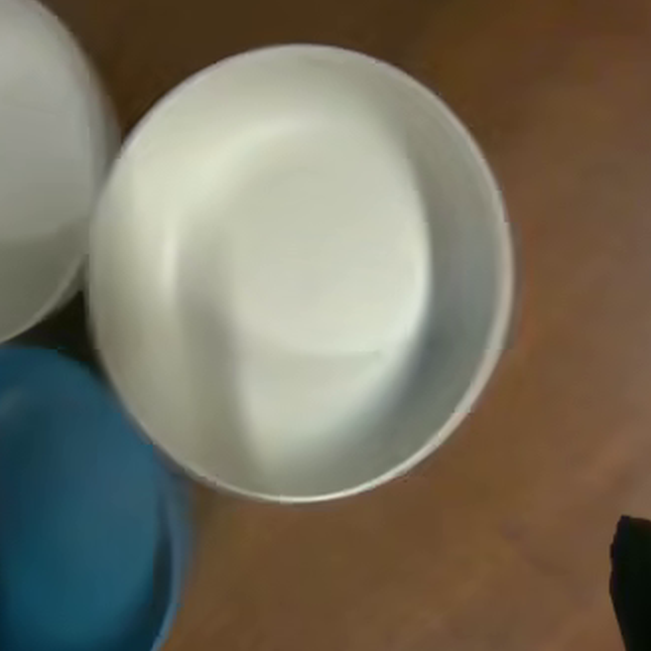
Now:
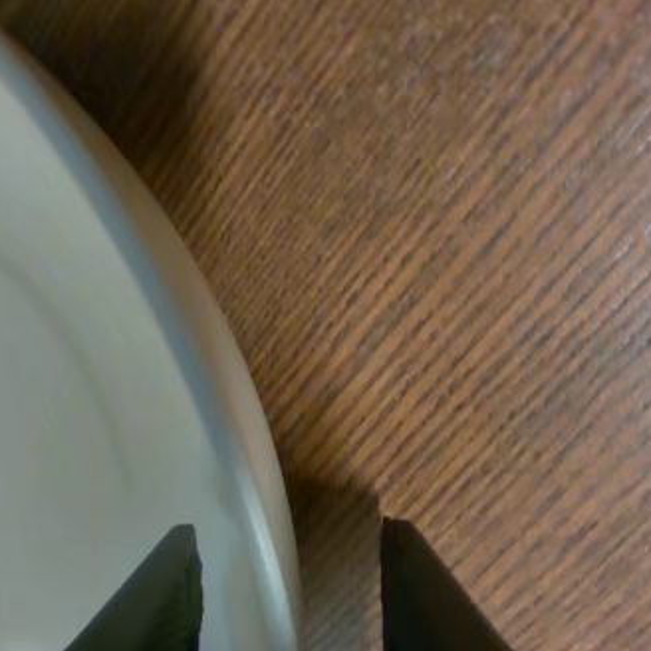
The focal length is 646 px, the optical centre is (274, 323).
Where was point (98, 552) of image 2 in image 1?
[386, 296]
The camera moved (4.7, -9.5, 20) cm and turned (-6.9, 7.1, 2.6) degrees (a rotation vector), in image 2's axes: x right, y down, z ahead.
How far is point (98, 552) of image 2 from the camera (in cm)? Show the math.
In image 1: (386, 296)
Lens distortion: small
Corrected for the turn = (386, 296) rotated by (6.9, -7.1, -2.6) degrees = (303, 215)
Disparity in y = 215 - 552 = -337 px
Pixels from centre = 215 - 323 = -108 px
Depth = (focal length * move down - pixels from centre * move ahead) / disparity = (646 * (-9.5) - (-108) * 20) / (-337) = (-6137 - (-2160)) / (-337) = -3977 / (-337) = 11.8 cm
